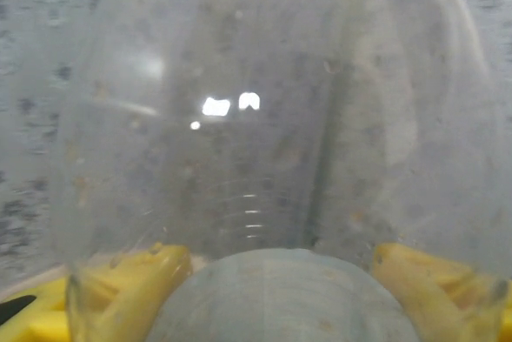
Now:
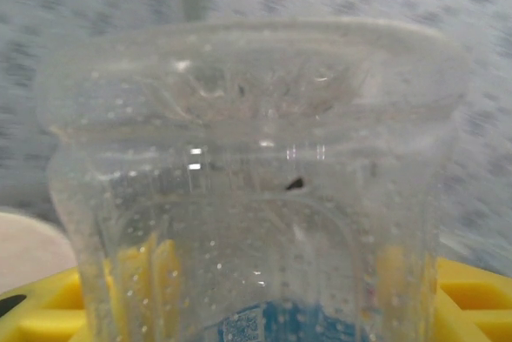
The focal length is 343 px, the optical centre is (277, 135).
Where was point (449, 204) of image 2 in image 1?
out of view
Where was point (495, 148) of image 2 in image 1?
out of view
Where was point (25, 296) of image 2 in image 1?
on the gripper
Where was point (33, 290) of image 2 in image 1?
on the gripper
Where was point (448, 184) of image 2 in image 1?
out of view
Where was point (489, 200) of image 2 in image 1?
out of view
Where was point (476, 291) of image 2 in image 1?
on the gripper
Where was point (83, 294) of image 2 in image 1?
on the gripper
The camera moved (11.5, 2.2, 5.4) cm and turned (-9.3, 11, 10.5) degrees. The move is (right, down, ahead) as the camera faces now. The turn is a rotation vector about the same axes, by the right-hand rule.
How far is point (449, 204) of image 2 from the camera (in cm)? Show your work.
Same point in image 1: out of view, so can't triangulate
Depth by eye ~ 62.0 cm
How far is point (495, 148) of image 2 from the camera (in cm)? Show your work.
Same point in image 1: out of view, so can't triangulate
Depth by eye ~ 53.5 cm
